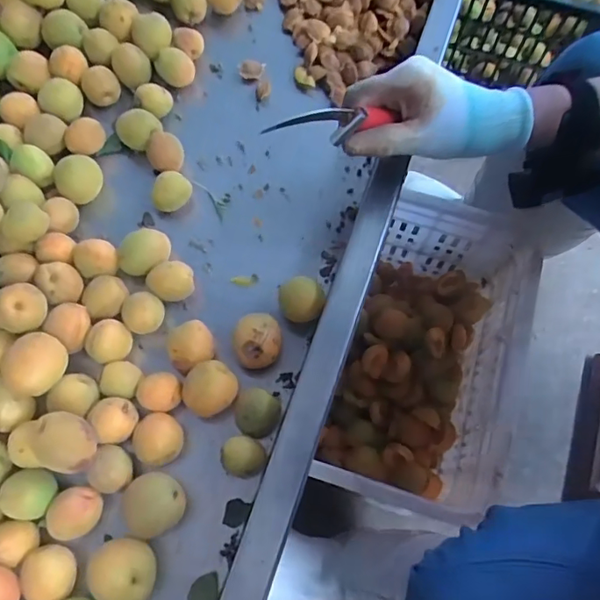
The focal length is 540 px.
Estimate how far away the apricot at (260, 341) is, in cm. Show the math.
Endpoints: (257, 313), (257, 370)
Real size: about 4.6 cm
Size in pixels = 370 - 313 = 57 px
Depth = focal length * real size / size in pixels = 540 * 4.6 / 57 = 43.6 cm
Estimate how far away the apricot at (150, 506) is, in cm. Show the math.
Endpoints: (153, 471), (153, 538)
Real size: about 4.9 cm
Size in pixels = 538 - 471 = 67 px
Depth = focal length * real size / size in pixels = 540 * 4.9 / 67 = 39.5 cm
